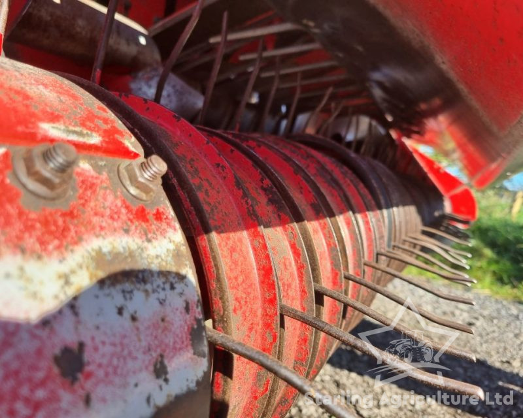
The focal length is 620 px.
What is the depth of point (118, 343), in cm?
25.9
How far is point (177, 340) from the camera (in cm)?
28.2
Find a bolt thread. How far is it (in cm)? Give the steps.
Pixel: (60, 157)
Endpoints: (43, 158), (77, 155)
Apparent size = √((77 - 43)² + (158 - 155)²) = 34 px
Actual size ≈ 1.4 cm
Depth = focal length · actual size / apparent size = 620 · 1.4 / 34 = 25.5 cm
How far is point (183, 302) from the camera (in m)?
0.288
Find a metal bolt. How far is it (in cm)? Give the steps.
Pixel: (46, 169)
Endpoints: (13, 170), (72, 168)
Apparent size = √((72 - 13)² + (170 - 168)²) = 59 px
Actual size ≈ 2.4 cm
Depth = focal length · actual size / apparent size = 620 · 2.4 / 59 = 25.2 cm
